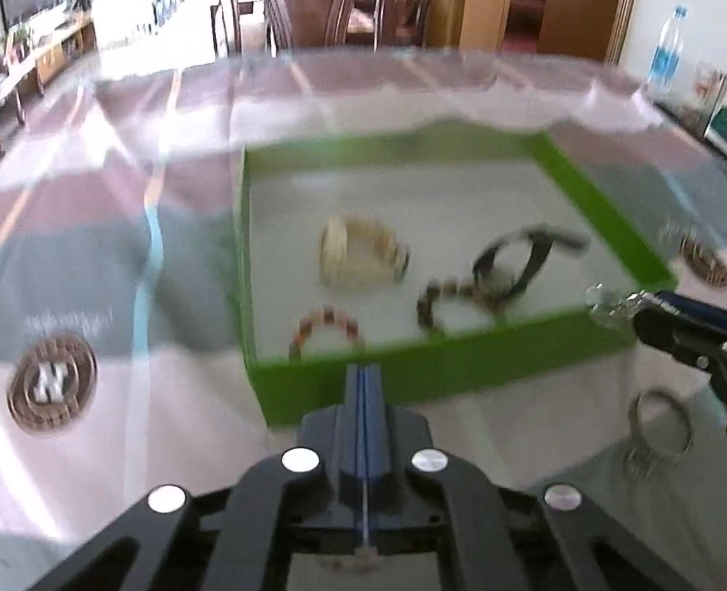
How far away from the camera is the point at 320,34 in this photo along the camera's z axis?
0.916m

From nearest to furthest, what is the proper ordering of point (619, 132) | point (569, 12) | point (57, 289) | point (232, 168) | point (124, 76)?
point (57, 289) < point (232, 168) < point (619, 132) < point (124, 76) < point (569, 12)

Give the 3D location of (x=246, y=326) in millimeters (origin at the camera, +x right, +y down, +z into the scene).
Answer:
(-56, 15, 201)

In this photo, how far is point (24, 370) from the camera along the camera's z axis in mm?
246

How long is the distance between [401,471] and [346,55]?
77.4 cm

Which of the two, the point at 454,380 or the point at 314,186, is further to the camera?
the point at 314,186

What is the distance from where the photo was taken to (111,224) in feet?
1.170

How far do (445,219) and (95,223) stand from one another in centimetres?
33.7

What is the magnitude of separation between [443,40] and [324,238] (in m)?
2.335

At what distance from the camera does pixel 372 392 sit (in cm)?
10.5

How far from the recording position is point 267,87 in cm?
57.8

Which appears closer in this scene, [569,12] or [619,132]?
[619,132]

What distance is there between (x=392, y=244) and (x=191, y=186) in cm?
22.3

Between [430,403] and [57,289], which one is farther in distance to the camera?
[57,289]

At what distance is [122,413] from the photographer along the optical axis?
0.777 ft

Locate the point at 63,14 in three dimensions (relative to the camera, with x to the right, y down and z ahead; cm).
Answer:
(-323.4, -292.8, 298.2)

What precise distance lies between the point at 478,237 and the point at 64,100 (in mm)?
746

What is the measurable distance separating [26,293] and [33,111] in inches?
132.38

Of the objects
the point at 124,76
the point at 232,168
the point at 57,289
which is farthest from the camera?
the point at 124,76

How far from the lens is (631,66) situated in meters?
0.956

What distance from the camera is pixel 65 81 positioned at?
275.5 cm

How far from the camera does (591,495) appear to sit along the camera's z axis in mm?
214

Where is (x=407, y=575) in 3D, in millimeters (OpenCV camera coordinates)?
(23, 146, 187)
